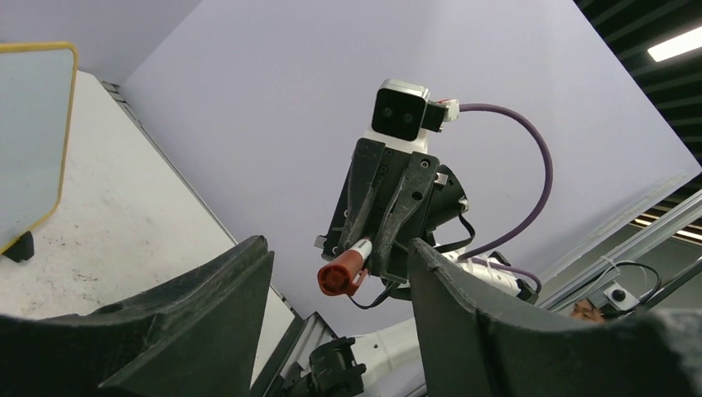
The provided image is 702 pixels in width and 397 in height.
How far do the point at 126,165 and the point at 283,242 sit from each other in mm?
366

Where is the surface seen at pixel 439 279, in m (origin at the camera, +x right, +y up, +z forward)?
(0.024, -0.020, 0.095)

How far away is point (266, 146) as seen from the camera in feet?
2.78

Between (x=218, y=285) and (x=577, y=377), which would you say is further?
(x=218, y=285)

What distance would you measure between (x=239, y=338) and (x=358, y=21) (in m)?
0.83

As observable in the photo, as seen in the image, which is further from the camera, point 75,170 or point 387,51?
point 387,51

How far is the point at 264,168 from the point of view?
851 mm

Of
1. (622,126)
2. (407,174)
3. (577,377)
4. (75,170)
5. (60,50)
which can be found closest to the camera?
(577,377)

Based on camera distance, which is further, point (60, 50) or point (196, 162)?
point (196, 162)

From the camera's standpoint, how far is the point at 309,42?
814 millimetres

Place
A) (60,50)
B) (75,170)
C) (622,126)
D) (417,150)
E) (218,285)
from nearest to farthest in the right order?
(218,285) < (417,150) < (60,50) < (75,170) < (622,126)

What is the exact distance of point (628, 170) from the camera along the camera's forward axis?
776mm

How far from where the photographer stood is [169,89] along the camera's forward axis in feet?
2.83

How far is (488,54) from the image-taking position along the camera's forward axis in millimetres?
781

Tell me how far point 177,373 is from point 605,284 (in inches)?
34.33

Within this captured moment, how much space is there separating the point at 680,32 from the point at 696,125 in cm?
71.1

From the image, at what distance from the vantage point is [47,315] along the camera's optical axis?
379 millimetres

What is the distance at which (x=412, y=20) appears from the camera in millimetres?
789

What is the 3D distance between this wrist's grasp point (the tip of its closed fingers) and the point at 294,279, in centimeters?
74.8

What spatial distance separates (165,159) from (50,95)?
47.2 centimetres

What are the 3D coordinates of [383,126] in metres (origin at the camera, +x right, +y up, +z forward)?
(0.030, 0.066, 0.306)

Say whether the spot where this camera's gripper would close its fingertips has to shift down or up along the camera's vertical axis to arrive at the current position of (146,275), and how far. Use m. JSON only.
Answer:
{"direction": "down", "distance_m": 0.091}

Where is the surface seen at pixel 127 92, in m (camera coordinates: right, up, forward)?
(-0.549, 0.274, 0.877)

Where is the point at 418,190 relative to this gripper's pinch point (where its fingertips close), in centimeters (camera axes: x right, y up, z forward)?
(5.6, 2.6, 11.2)

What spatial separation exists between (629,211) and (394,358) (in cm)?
64.9

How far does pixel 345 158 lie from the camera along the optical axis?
0.83 metres

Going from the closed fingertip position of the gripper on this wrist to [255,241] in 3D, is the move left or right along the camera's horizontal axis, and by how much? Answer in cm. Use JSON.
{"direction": "left", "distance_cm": 2.9}
